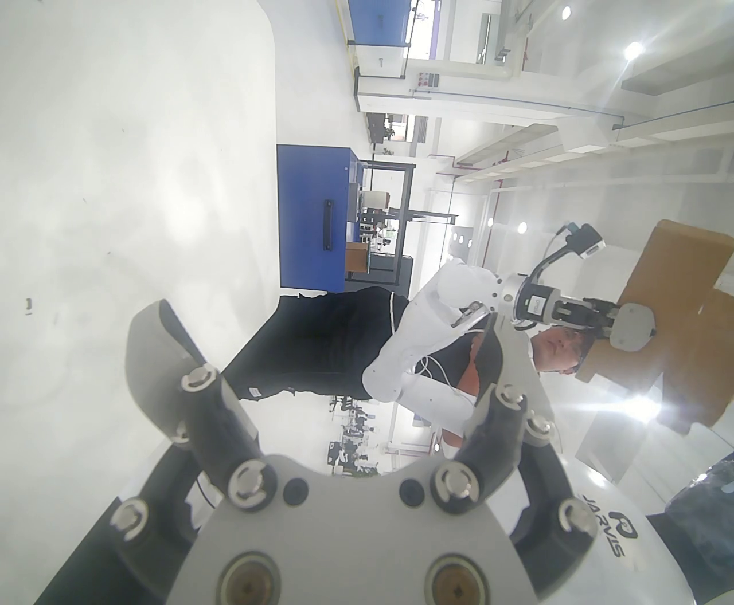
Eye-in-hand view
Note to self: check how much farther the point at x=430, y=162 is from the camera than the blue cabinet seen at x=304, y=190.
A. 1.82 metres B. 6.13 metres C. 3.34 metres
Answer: B
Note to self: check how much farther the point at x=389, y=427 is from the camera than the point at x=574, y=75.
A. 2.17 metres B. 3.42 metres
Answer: A
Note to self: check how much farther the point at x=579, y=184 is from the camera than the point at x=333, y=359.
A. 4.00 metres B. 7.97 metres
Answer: A
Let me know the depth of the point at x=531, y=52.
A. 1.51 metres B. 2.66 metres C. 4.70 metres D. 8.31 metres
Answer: C
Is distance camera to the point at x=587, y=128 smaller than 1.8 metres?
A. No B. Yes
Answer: A
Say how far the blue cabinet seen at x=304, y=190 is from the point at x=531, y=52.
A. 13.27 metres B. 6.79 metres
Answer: B
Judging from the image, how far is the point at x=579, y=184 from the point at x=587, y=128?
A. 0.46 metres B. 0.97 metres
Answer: B
